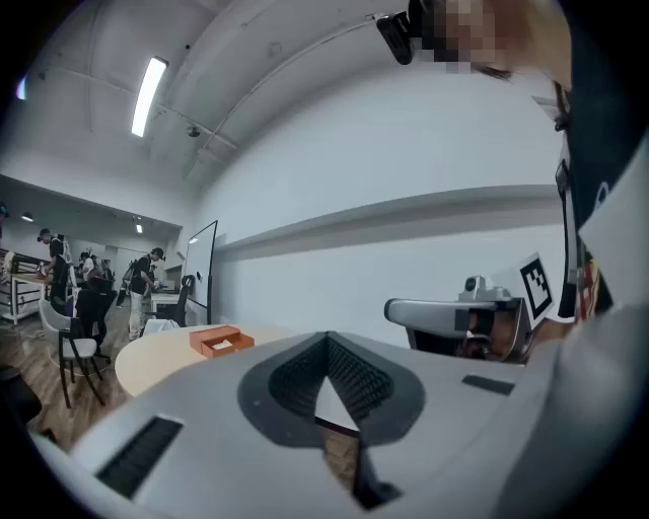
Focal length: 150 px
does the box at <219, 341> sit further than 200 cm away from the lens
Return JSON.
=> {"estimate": false}
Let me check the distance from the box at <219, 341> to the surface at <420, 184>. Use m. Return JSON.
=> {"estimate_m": 1.271}
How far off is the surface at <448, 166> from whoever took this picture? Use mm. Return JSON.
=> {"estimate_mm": 552}
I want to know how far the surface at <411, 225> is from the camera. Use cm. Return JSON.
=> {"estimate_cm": 75.0}
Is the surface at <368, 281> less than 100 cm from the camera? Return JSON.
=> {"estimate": true}
